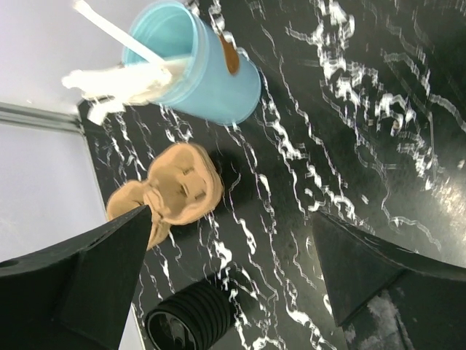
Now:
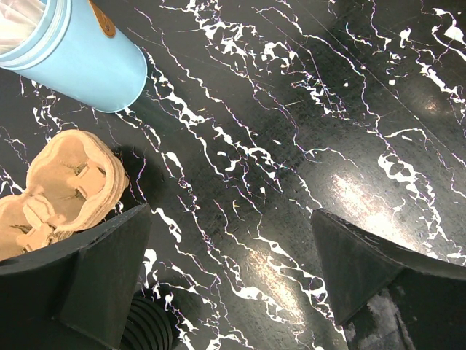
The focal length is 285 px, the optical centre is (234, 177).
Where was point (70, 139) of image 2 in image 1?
[185, 150]
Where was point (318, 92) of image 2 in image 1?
[424, 165]
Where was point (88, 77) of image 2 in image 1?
[209, 108]
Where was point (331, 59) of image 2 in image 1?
[453, 133]
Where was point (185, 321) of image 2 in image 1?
[242, 315]
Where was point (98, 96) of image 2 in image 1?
[214, 117]
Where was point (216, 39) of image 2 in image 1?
[333, 80]
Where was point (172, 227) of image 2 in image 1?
[249, 239]
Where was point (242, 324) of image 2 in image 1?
[286, 338]
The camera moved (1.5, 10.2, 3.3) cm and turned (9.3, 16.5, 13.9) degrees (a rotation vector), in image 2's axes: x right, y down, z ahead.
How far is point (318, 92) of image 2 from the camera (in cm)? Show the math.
Same point in image 1: (424, 165)
Lens distortion: small
Corrected for the turn = (424, 165) rotated by (-9.3, -16.5, -13.9) degrees = (320, 179)
Shift in y = 179 - 92 = 87 px
Pixels from centre = 179 - 177 = 2 px
Depth = (focal length * move down - pixels from centre * move ahead) / shift = (285 * 10.2 - 2 * 3.3) / 87 = (2907 - 6.6) / 87 = 2900.4 / 87 = 33.3 cm
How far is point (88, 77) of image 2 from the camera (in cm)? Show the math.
Same point in image 1: (209, 108)
Lens distortion: small
Corrected for the turn = (209, 108) rotated by (-9.3, -16.5, -13.9) degrees = (113, 171)
Shift in y = 171 - 77 = 94 px
Pixels from centre = 171 - 177 = -6 px
Depth = (focal length * move down - pixels from centre * move ahead) / shift = (285 * 10.2 - (-6) * 3.3) / 94 = (2907 - (-19.8)) / 94 = 2926.8 / 94 = 31.1 cm
